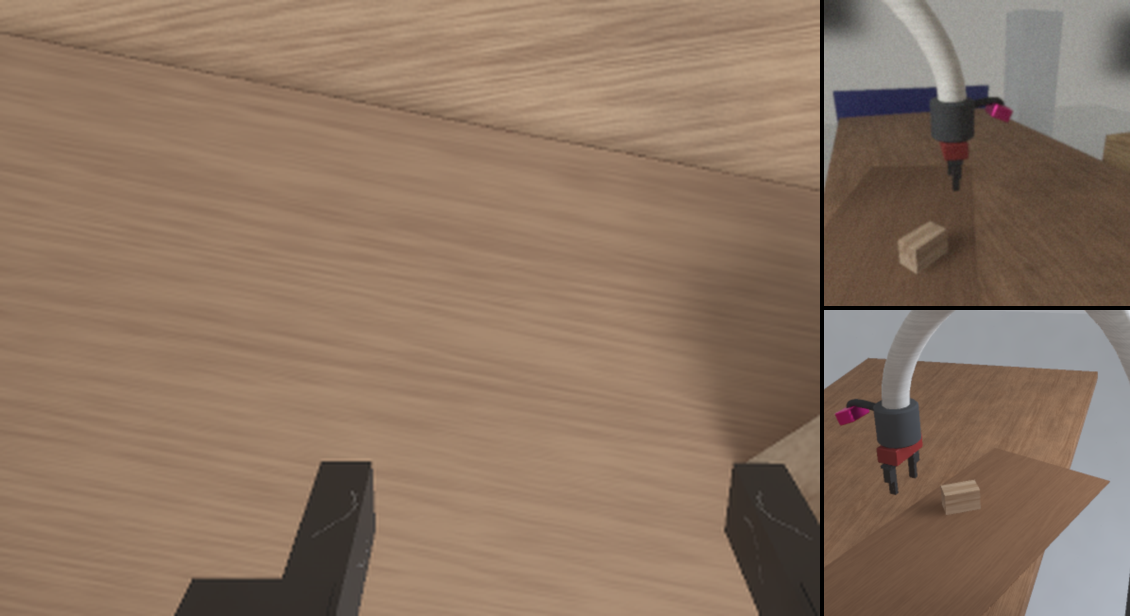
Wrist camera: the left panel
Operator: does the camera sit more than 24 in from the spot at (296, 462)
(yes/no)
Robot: no
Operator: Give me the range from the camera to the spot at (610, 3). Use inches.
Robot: approximately 7.4 in
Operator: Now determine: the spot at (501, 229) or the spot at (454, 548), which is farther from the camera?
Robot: the spot at (454, 548)
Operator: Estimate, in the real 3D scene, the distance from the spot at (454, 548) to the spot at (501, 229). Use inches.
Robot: approximately 3.8 in
